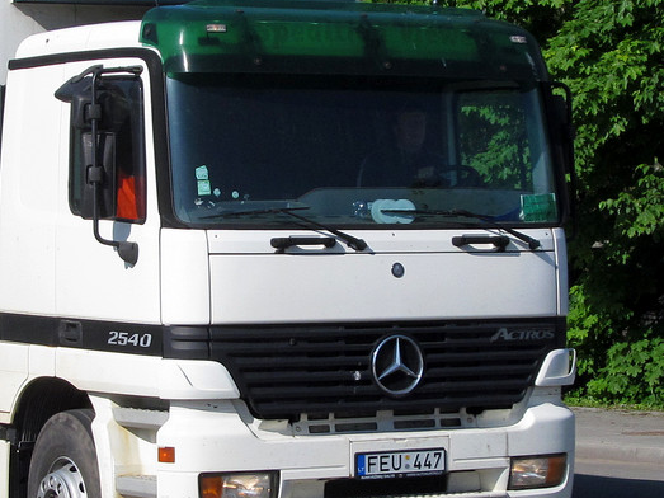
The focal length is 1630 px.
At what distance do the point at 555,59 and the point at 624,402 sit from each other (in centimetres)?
437

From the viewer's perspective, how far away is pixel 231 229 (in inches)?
284

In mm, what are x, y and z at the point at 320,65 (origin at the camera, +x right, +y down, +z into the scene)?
(-52, -858, 7616)

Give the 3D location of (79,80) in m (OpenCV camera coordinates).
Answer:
(-1.16, -0.77, 7.41)

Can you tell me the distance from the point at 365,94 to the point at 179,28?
976 mm

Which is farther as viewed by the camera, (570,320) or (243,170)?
(570,320)

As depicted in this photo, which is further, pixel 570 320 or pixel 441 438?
pixel 570 320

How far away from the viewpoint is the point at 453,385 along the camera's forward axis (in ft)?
25.3

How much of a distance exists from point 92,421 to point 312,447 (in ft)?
3.71

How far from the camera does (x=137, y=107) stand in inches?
290

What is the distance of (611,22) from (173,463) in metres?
11.3

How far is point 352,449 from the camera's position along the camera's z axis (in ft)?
24.2

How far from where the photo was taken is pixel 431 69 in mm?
7926

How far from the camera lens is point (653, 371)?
19.4 meters

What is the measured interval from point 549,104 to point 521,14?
11040 millimetres

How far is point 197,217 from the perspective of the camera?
23.6 feet

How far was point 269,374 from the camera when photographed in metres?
7.26

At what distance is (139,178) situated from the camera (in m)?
7.31

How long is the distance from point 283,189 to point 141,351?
0.97 meters

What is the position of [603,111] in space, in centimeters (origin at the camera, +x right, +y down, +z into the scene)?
(288, -147, 1765)
